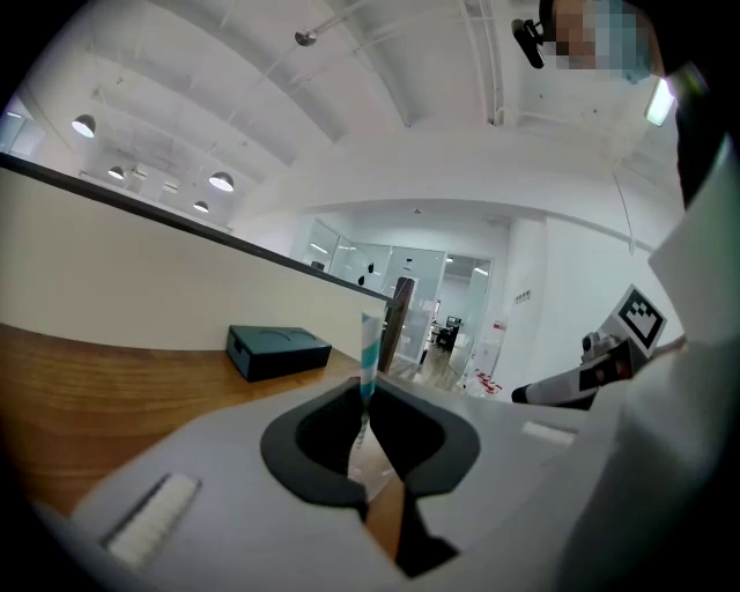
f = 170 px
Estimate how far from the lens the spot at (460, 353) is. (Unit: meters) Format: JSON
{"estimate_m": 3.34}
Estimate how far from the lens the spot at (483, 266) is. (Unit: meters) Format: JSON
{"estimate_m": 3.24}
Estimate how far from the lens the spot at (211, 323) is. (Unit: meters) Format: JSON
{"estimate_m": 0.33}
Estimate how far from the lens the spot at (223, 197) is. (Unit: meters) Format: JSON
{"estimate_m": 4.02}
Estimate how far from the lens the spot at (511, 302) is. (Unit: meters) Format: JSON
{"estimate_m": 2.05}
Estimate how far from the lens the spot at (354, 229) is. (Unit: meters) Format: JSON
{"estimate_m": 4.59}
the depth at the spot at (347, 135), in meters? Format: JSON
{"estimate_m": 2.61}
